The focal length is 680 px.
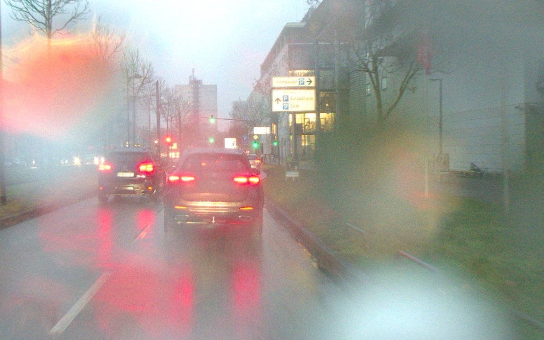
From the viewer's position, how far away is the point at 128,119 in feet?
65.6

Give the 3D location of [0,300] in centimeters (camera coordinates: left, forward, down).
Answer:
(278, 683, 128)

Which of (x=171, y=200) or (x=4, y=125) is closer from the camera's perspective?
(x=171, y=200)

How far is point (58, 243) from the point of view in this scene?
449 inches

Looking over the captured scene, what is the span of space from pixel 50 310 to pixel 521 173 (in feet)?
100

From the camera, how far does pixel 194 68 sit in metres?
30.8

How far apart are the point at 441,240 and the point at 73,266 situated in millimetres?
5413

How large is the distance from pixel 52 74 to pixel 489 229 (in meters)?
16.7

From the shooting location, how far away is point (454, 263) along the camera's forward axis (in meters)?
8.69

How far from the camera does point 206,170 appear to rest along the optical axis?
38.7 ft

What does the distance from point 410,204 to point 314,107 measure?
1439 centimetres

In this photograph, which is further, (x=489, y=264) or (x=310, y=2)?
(x=310, y=2)

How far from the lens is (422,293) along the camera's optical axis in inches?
268

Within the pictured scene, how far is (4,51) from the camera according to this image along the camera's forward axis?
16.6 metres

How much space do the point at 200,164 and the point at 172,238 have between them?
1.31m

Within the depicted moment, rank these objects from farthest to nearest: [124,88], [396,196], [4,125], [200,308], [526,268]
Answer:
[124,88], [396,196], [4,125], [200,308], [526,268]

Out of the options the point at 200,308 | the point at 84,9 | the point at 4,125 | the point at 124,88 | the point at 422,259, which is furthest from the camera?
the point at 124,88

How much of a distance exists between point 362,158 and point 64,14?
1468cm

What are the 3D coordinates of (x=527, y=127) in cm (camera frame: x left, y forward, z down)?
(-1197, 3281, -191)

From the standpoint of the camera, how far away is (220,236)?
11.8m

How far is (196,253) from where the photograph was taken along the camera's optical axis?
11711 millimetres

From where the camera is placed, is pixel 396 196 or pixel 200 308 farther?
pixel 396 196

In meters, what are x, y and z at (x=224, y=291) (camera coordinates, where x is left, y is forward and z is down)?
(0.82, 11.73, 1.99)
